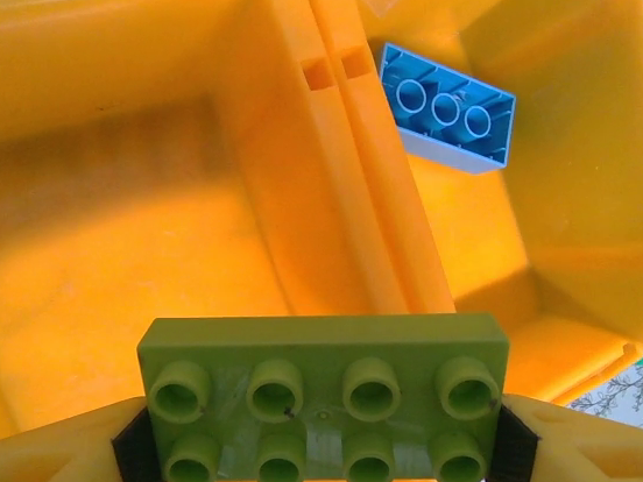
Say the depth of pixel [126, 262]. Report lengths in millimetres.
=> Roughly 157 millimetres from the viewpoint.
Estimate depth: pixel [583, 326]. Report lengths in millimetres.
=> Somewhere near 199 millimetres.
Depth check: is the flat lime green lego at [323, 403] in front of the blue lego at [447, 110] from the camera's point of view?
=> yes
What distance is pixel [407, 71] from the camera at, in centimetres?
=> Maybe 17.8 centimetres.
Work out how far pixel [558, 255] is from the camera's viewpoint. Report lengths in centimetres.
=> Depth: 20.5 centimetres.
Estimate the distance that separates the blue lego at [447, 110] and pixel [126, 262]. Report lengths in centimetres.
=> roughly 13.6 centimetres
